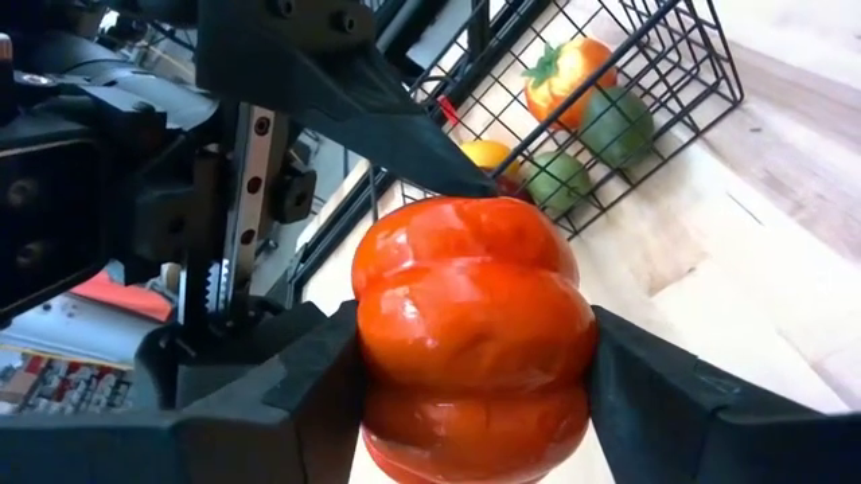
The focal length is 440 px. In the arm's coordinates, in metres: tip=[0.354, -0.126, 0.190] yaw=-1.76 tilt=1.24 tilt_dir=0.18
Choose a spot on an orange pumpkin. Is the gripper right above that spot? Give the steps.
Orange pumpkin: pixel (479, 334)
Where the gripper would land: (474, 321)
Offset right in the image ≈ 0.016 m
Offset up in the image ≈ -0.017 m
Image right, in the arm's axes = (cos(yaw), sin(yaw)) = (cos(-1.76), sin(-1.76)) = (-0.188, -0.982)
Image up, in the arm's axes = (-sin(yaw), cos(yaw)) = (0.982, -0.188)
Move = offset right * image right + offset up * image up = 0.016 * (-0.188, -0.982) + (-0.017) * (0.982, -0.188) = (-0.020, -0.013) m
Goal = tip + move = (0.354, -0.126) + (-0.020, -0.013) = (0.334, -0.139) m
Distance to move = sqrt((-0.020)^2 + (-0.013)^2) = 0.024 m
Lined up (within 0.02 m)? 0.024 >= 0.02, so no
